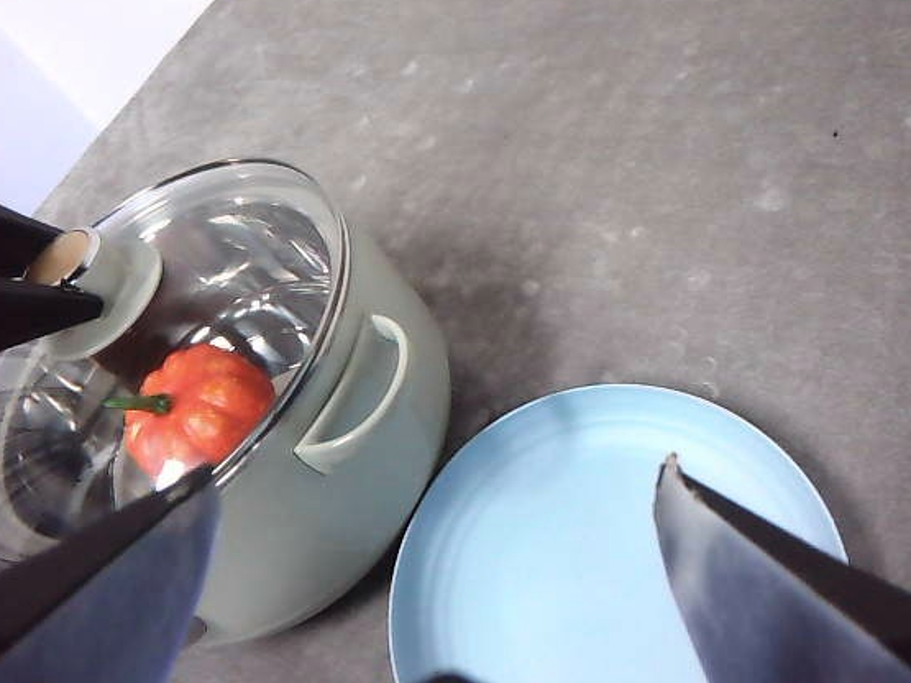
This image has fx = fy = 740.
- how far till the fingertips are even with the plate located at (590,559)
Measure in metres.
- Approximately 0.176 metres.
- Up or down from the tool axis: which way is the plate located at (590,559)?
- Down.
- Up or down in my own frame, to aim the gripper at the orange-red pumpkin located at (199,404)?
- Down.
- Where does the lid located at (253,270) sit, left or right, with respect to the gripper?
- Left.
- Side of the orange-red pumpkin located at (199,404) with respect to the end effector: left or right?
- Left.
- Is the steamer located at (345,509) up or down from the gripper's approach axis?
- Down.
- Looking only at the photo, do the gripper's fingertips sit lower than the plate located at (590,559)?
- No.
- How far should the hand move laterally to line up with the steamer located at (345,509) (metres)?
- Left by 0.042 metres.
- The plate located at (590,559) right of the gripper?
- Yes.
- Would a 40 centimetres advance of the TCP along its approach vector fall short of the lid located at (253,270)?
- No.
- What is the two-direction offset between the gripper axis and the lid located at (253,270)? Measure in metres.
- Left by 0.113 metres, down by 0.052 metres.
